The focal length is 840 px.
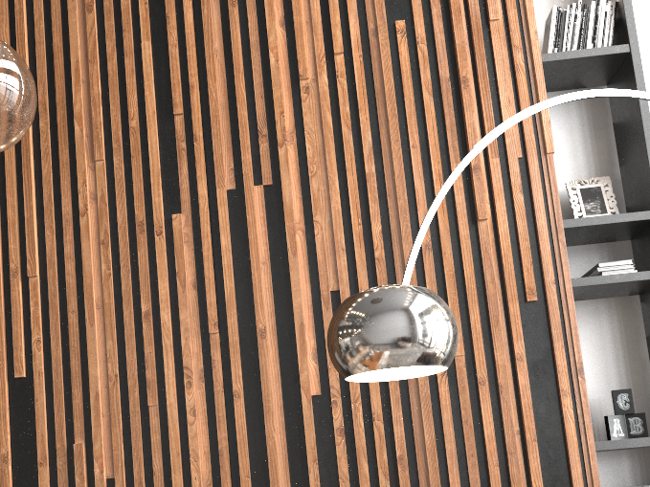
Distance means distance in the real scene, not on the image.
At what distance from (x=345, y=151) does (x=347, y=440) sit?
1.30m

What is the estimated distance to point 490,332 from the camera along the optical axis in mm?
3697

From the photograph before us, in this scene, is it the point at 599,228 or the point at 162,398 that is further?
the point at 599,228

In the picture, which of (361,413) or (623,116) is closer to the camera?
(361,413)

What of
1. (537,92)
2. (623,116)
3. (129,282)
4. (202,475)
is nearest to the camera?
(202,475)

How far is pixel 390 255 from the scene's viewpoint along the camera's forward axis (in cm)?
380

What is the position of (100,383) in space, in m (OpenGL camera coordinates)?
(-1.00, -0.61, -3.62)

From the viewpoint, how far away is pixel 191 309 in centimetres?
372

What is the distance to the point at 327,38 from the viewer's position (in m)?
4.09

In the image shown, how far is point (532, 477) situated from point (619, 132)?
6.12ft

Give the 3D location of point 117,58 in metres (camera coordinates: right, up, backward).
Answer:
(-0.98, 0.86, -4.07)

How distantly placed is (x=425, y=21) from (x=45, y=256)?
6.76 ft

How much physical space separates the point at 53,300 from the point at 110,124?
0.87 metres

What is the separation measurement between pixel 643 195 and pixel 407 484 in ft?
5.91

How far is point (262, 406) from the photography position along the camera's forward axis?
142 inches

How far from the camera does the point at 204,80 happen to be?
4.04 metres

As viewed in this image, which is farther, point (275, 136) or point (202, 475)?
point (275, 136)

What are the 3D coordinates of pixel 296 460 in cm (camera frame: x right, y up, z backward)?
(-12, -94, -353)

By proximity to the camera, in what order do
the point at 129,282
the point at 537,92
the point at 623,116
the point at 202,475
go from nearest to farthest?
1. the point at 202,475
2. the point at 129,282
3. the point at 537,92
4. the point at 623,116

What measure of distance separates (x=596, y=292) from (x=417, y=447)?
1207mm

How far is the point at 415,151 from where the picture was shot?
392 centimetres

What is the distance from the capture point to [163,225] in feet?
12.5

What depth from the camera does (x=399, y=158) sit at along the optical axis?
12.8 ft
